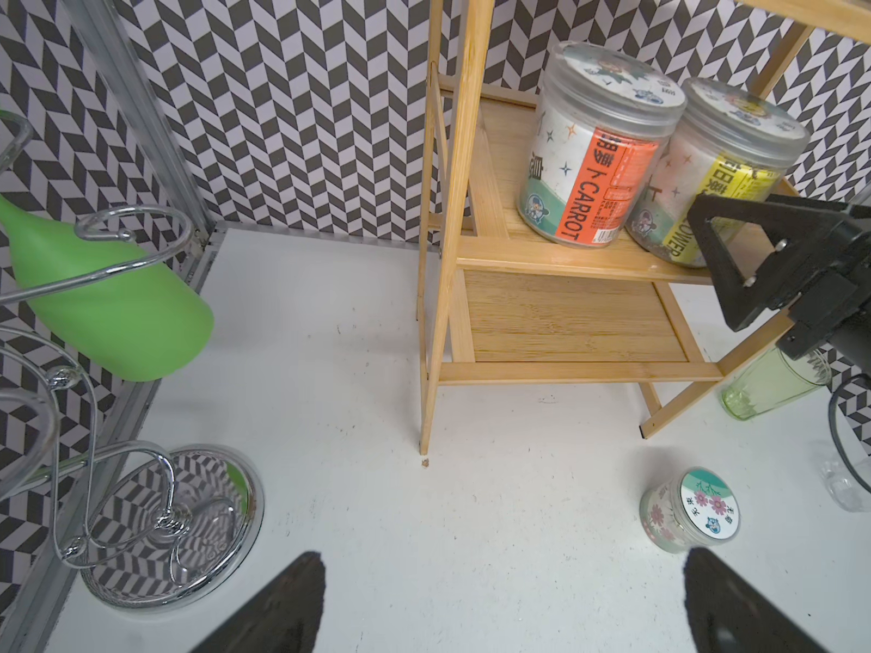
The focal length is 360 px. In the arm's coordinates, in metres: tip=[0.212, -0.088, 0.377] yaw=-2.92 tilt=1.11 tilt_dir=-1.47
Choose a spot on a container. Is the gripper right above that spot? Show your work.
Container: at (609, 110)
Going straight down, the gripper lands at: (411, 613)
Gap right in the picture ≈ 0.058 m
Gap up in the picture ≈ 0.194 m
Picture right, in the arm's axes = (cos(yaw), sin(yaw)) = (cos(-2.92), sin(-2.92)) = (-0.976, -0.220)
Picture up, in the arm's axes = (-sin(yaw), cos(yaw)) = (0.220, -0.976)
Move = gap right × picture right + gap up × picture up = 0.058 × (-0.976, -0.220) + 0.194 × (0.220, -0.976) = (-0.014, -0.202) m
New position = tip + move = (0.212, -0.088) + (-0.014, -0.202) = (0.198, -0.290) m
Distance to move = √((-0.014)² + (-0.202)²) = 0.202 m
Lined up (within 0.02 m)? 0.202 ≥ 0.02, so no
